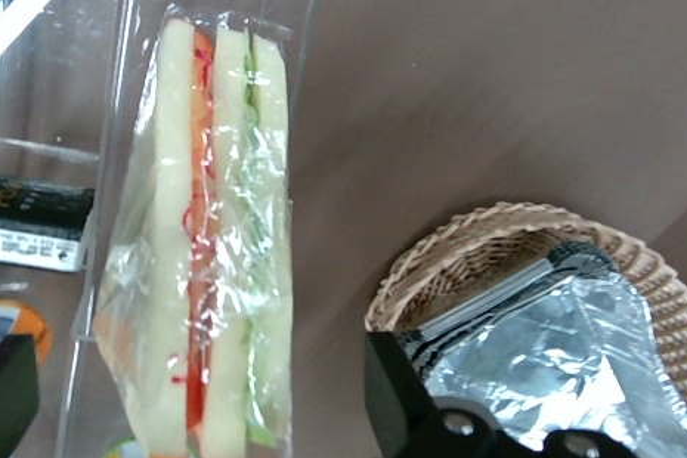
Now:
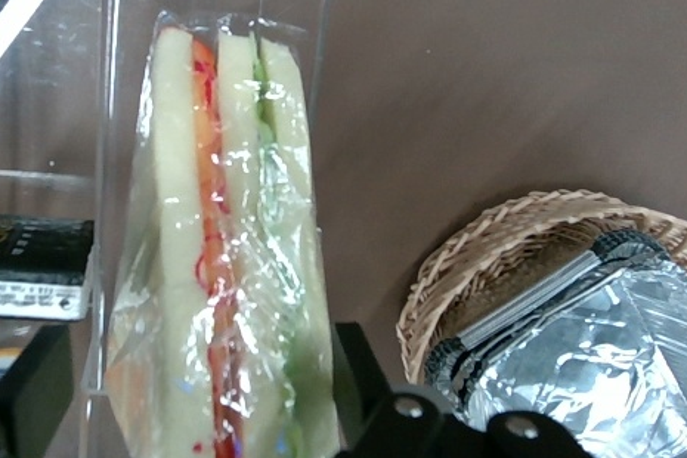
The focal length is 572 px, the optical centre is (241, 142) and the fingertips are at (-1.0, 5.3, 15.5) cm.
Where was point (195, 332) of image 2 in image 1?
[178, 268]
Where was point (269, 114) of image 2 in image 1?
[255, 98]
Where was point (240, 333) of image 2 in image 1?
[215, 271]
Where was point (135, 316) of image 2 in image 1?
[126, 263]
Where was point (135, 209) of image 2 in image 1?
[133, 171]
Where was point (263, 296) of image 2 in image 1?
[237, 244]
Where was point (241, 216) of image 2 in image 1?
[225, 180]
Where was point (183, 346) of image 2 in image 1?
[168, 277]
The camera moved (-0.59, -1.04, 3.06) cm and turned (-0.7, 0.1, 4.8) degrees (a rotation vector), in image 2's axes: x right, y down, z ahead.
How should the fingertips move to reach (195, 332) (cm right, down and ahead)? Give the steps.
In image 1: (178, 268)
Lens distortion: small
With the camera's turn undone = (178, 268) rotated by (0.7, -0.1, -4.8) degrees = (188, 266)
Shift in y = 266 - 332 = -66 px
Pixels from centre = 266 - 142 = 124 px
Depth = (focal length * move down - pixels from centre * move ahead) / shift = (572 * (-1.04) - 124 * 3.06) / (-66) = (-594.88 - 379.44) / (-66) = -974.32 / (-66) = 14.8 cm
Right of the camera = (x - centre x) * depth / focal length = (195 - 241) * 14.8 / 572 = -1.2 cm
Down from the camera = (y - centre y) * depth / focal length = (332 - 142) * 14.8 / 572 = 4.9 cm
Offset = (right, down, depth) - fingertips = (-1.2, 4.9, 14.8) - (-1.0, 5.3, 15.5) = (-0.2, -0.4, -0.7) cm
Would closing now pinch that exact spot? yes
